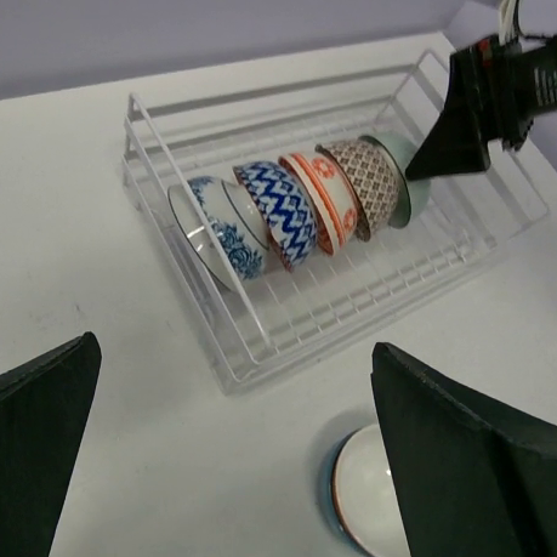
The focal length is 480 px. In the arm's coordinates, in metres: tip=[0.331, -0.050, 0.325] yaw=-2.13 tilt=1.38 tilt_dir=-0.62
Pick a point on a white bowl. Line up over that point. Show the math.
White bowl: at (228, 206)
Spot straight below the gripper: (140, 475)
Offset right in the image ≈ 0.034 m
Offset up in the image ≈ 0.196 m
Image right, in the arm's axes = (cos(yaw), sin(yaw)) = (cos(-2.13), sin(-2.13)) = (-0.531, -0.848)
Image up, in the arm's axes = (-sin(yaw), cos(yaw)) = (0.848, -0.531)
Move = offset right × image right + offset up × image up = 0.034 × (-0.531, -0.848) + 0.196 × (0.848, -0.531) = (0.148, -0.133) m
Goal = tip + move = (0.331, -0.050) + (0.148, -0.133) = (0.479, -0.183) m
Distance to move = √(0.148² + (-0.133)²) = 0.199 m
Lined up before the move (within 0.02 m)? 0.199 ≥ 0.02, so no
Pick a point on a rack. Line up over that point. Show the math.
Rack: at (272, 312)
Spot straight below the gripper: (140, 475)
Offset right in the image ≈ 0.119 m
Offset up in the image ≈ 0.175 m
Image right, in the arm's axes = (cos(yaw), sin(yaw)) = (cos(-2.13), sin(-2.13)) = (-0.531, -0.848)
Image up, in the arm's axes = (-sin(yaw), cos(yaw)) = (0.848, -0.531)
Move = offset right × image right + offset up × image up = 0.119 × (-0.531, -0.848) + 0.175 × (0.848, -0.531) = (0.085, -0.194) m
Goal = tip + move = (0.331, -0.050) + (0.085, -0.194) = (0.416, -0.244) m
Distance to move = √(0.085² + (-0.194)²) = 0.212 m
Lined up before the move (within 0.02 m)? 0.212 ≥ 0.02, so no
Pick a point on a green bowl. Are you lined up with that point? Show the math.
Green bowl: at (413, 193)
Spot straight below the gripper: (140, 475)
Offset right in the image ≈ 0.230 m
Offset up in the image ≈ 0.271 m
Image right, in the arm's axes = (cos(yaw), sin(yaw)) = (cos(-2.13), sin(-2.13)) = (-0.531, -0.848)
Image up, in the arm's axes = (-sin(yaw), cos(yaw)) = (0.848, -0.531)
Move = offset right × image right + offset up × image up = 0.230 × (-0.531, -0.848) + 0.271 × (0.848, -0.531) = (0.108, -0.339) m
Goal = tip + move = (0.331, -0.050) + (0.108, -0.339) = (0.439, -0.389) m
Distance to move = √(0.108² + (-0.339)²) = 0.356 m
Lined up (within 0.02 m)? 0.356 ≥ 0.02, so no
